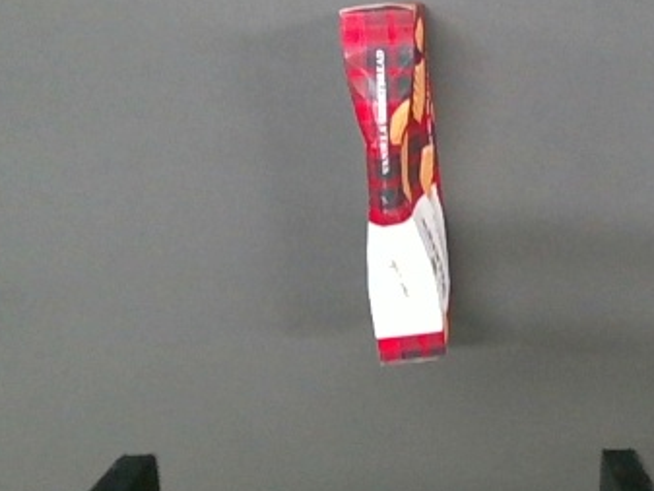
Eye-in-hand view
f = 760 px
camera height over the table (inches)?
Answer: 20.9
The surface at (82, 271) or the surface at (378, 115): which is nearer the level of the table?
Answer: surface at (82, 271)
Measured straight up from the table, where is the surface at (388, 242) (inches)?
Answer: 4.4
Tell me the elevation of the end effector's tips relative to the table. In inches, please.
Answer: 15.2
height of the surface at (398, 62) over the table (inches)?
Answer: 4.2
